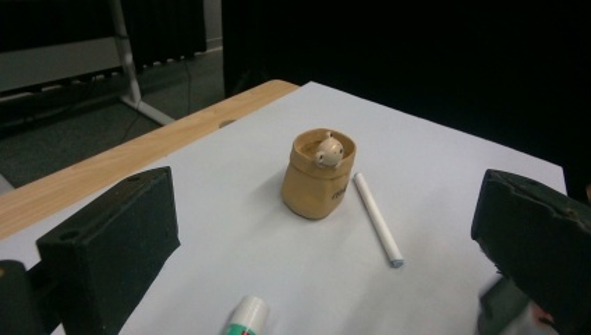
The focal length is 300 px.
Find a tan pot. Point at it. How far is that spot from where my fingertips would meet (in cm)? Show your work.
Where the fingertips would meet: pixel (322, 185), depth ≈ 11.2 cm
Tan pot: pixel (314, 184), depth ≈ 32.4 cm
Ahead = object depth - fingertip depth = 32.4 - 11.2 = 21.2 cm
Right of the fingertips ≈ 1.1 cm
Down from the fingertips ≈ 1.2 cm
Total distance = √(ahead² + right² + down²) = √(21.2² + 1.1² + 1.2²) = 21.3 cm
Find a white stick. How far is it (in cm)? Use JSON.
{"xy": [395, 256], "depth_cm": 30.7}
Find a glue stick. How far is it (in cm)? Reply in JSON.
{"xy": [251, 311], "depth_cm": 23.2}
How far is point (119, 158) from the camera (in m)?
0.434
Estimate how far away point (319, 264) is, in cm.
30.3
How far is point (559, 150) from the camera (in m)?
0.753
